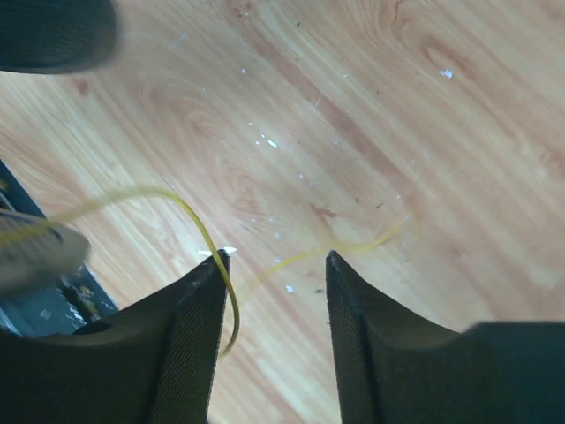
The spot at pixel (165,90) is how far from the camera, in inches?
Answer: Somewhere near 13.8 in.
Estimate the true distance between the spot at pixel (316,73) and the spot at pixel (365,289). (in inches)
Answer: Roughly 10.3 in in a straight line.
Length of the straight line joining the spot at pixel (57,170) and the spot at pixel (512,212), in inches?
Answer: Just about 16.2 in.
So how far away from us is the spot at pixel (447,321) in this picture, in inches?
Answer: Maybe 11.9 in.
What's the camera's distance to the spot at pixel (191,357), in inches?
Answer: Depth: 3.8 in.
